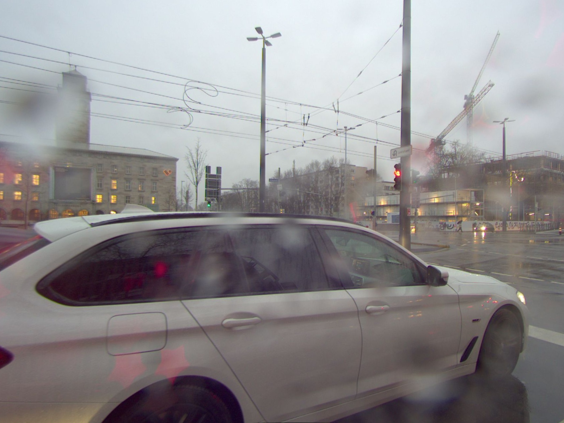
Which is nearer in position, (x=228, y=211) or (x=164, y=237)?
(x=164, y=237)

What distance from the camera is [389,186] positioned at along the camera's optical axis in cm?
1482

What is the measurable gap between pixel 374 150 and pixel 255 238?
1376 centimetres

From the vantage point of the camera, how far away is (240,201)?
7.66ft

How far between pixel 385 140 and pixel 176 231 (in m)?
14.1

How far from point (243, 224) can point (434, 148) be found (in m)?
13.7

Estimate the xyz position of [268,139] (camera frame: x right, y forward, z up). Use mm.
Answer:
(-860, 23070, 4558)

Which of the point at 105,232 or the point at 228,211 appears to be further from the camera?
the point at 228,211

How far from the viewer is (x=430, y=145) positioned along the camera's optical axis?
14048mm

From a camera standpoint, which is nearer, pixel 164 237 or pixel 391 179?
pixel 164 237

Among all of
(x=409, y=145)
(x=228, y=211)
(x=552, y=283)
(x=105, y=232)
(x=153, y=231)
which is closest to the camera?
(x=105, y=232)

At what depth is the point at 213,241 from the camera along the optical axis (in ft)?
7.04

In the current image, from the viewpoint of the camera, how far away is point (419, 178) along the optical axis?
46.8 feet

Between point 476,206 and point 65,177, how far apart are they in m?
74.8

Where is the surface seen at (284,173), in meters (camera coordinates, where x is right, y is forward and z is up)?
(0.23, 23.45, 2.45)

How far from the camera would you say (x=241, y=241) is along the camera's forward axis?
2.25m

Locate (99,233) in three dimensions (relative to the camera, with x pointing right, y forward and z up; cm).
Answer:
(-92, 180, -11)

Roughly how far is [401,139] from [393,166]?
1.17 meters

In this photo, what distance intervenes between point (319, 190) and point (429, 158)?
128ft

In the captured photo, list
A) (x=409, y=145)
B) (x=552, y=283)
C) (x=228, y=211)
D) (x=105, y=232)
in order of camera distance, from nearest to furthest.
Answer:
1. (x=105, y=232)
2. (x=228, y=211)
3. (x=552, y=283)
4. (x=409, y=145)

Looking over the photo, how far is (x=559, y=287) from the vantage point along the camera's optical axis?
686 centimetres

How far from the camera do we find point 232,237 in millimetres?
2195

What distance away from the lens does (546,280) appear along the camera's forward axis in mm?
7450
